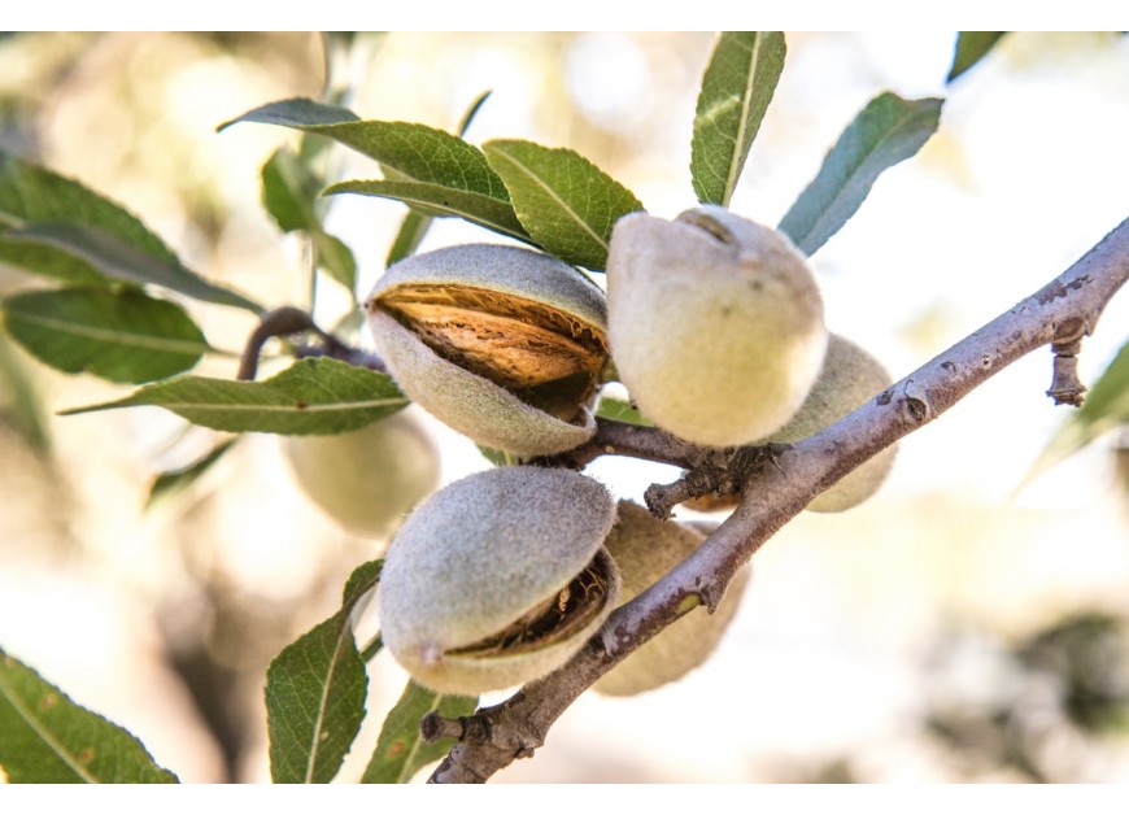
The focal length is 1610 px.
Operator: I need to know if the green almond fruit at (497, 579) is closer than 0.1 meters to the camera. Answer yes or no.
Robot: No.
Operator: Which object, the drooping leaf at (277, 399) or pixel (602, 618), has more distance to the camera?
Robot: The drooping leaf at (277, 399).
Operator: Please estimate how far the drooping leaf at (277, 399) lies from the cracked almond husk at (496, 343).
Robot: Around 0.046 meters.
